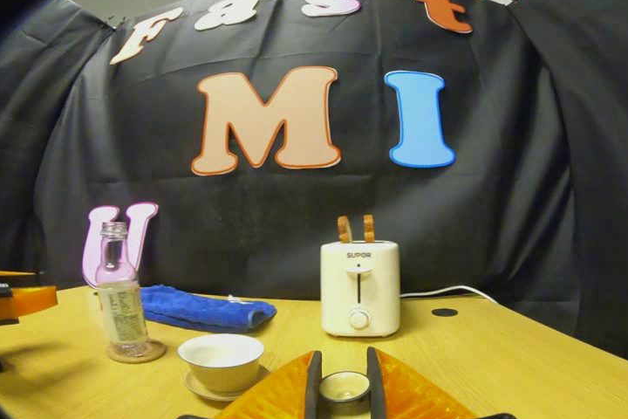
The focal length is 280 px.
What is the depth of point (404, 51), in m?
0.672
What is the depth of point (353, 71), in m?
0.667
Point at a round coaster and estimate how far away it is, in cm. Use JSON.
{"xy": [155, 351], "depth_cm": 30.9}
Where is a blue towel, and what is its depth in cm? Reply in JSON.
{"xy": [174, 307], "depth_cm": 46.7}
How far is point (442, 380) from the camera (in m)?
0.284
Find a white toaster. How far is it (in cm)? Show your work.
Pixel: (360, 264)
Edge pixels: (320, 288), (399, 288)
Size in the image = 399 - 320 = 79 px
Actual size ≈ 13.8 cm
Distance from the camera = focal length * actual size / size in the image = 280 * 13.8 / 79 = 48.9 cm
